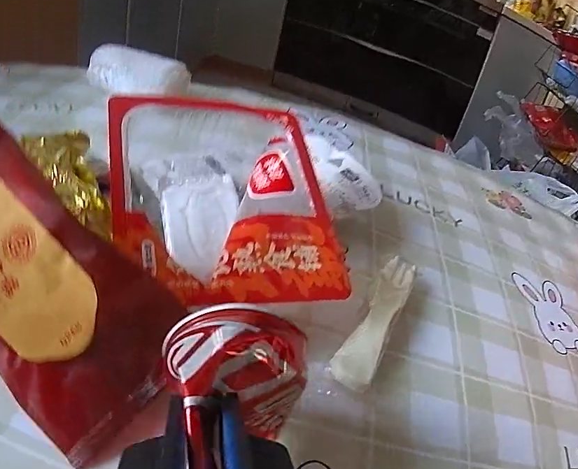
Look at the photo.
1. Give a pixel on the crushed red soda can, and its distance along the optical axis in centimeters. Answer None if you can't see it.
(243, 366), 12.1 centimetres
2. In three-dimensional space, how far apart are the spot at pixel (406, 95) and the spot at pixel (492, 103)? (Unit: centimeters) Digits only.
41.4
3. Checking: how far is the dark red snack bag @ (47, 303) from my camera right now? (Unit: centimeters) Digits only. Answer None if you can't see it.
15.3
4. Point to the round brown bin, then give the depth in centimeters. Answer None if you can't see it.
None
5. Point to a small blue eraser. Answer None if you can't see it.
None
